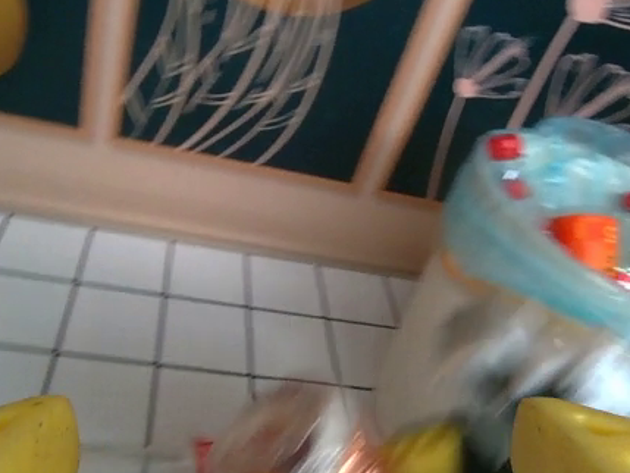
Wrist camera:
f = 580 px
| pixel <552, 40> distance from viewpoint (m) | 0.682 |
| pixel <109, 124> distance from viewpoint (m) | 0.679 |
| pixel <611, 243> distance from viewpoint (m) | 0.528 |
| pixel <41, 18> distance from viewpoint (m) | 0.593 |
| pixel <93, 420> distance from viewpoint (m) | 0.524 |
